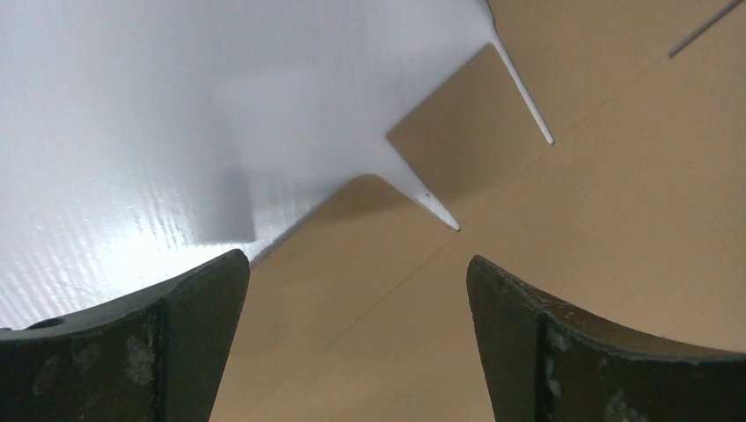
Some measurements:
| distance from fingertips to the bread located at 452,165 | bread not found |
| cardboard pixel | 563,202 |
